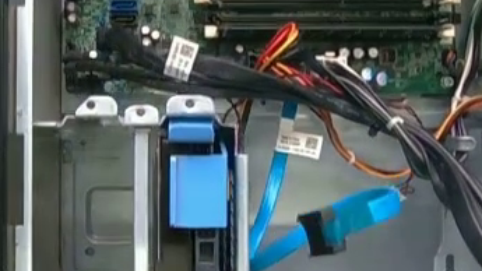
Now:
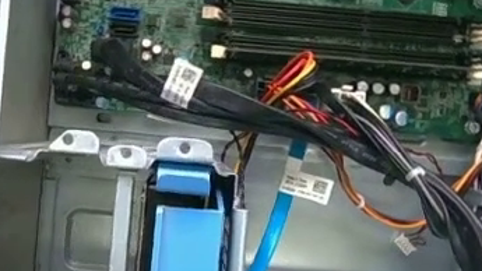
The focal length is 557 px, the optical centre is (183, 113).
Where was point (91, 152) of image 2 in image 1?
[111, 115]
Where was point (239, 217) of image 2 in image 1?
[241, 161]
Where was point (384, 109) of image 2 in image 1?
[366, 72]
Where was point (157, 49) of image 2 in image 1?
[155, 35]
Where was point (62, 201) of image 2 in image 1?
[80, 181]
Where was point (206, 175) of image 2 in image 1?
[210, 125]
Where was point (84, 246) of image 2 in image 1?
[103, 220]
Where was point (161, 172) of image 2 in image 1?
[171, 126]
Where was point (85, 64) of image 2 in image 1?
[92, 54]
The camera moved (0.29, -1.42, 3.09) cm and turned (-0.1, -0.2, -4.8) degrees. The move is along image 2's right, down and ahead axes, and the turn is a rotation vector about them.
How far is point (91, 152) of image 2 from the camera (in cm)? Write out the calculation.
Same point in image 1: (111, 115)
Lens distortion: small
Without the rotation = (111, 115) rotated by (0.1, 0.2, 4.8) degrees = (113, 108)
Parallax in y = 108 - 152 = -44 px
Pixels from centre = 108 - 113 = -5 px
Depth = (focal length × move down - pixels from centre × move ahead) / parallax = (557 × (-1.42) - (-5) × 3.09) / (-44) = (-790.94 - (-15.45)) / (-44) = -775.49 / (-44) = 17.6 cm
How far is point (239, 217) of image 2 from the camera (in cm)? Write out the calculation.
Same point in image 1: (241, 161)
Lens distortion: small
Without the rotation = (241, 161) rotated by (0.1, 0.2, 4.8) degrees = (239, 165)
Parallax in y = 165 - 217 = -52 px
Pixels from centre = 165 - 113 = 52 px
Depth = (focal length × move down - pixels from centre × move ahead) / parallax = (557 × (-1.42) - 52 × 3.09) / (-52) = (-790.94 - 160.68) / (-52) = -951.62 / (-52) = 18.3 cm
